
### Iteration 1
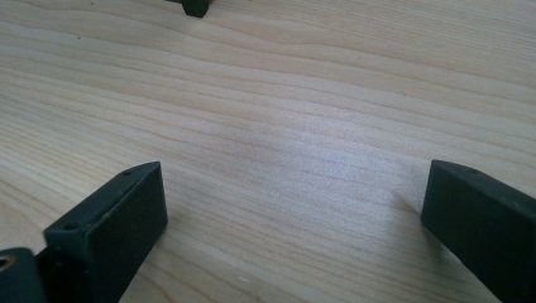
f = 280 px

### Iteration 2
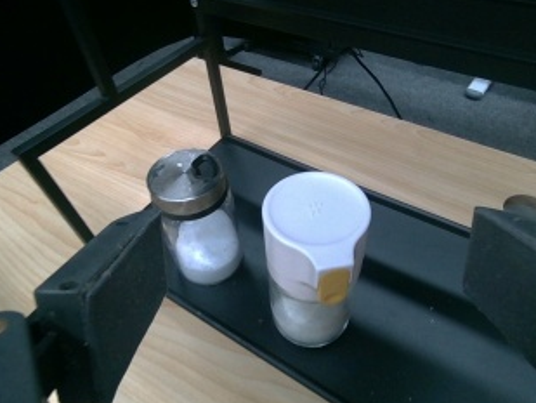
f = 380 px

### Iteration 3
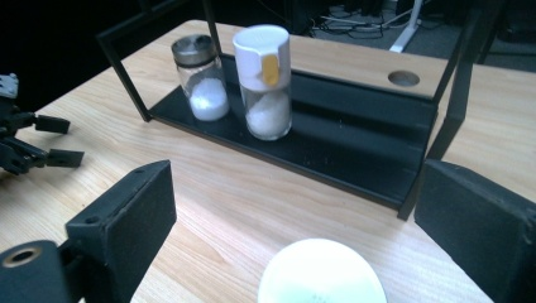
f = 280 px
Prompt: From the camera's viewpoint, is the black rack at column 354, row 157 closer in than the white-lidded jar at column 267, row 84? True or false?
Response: False

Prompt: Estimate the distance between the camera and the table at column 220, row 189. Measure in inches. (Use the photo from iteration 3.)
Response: Roughly 13.1 inches

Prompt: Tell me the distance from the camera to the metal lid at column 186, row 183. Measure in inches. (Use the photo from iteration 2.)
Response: Roughly 10.2 inches

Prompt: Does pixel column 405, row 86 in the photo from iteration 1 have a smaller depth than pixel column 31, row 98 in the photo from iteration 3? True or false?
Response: True

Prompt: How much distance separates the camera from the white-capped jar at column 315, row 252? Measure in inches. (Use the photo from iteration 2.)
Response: Roughly 7.3 inches

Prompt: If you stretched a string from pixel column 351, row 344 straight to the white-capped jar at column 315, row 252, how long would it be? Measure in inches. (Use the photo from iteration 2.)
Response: Roughly 5.3 inches

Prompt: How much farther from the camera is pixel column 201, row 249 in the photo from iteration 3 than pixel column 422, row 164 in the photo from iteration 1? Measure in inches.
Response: 7.0 inches

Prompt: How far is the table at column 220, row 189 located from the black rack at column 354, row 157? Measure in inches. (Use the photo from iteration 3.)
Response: Roughly 6.6 inches

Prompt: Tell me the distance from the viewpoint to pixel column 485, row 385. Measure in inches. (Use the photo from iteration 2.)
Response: Roughly 10.1 inches

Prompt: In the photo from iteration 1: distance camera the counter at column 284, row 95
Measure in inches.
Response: Roughly 4.8 inches

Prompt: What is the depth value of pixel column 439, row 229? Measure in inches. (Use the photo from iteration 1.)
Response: Roughly 3.1 inches

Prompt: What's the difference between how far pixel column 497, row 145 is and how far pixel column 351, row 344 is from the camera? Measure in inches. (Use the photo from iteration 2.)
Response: Roughly 42.1 inches

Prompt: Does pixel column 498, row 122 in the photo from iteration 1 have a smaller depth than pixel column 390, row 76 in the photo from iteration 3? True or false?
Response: True

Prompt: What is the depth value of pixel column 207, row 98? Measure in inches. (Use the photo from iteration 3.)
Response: Roughly 14.7 inches

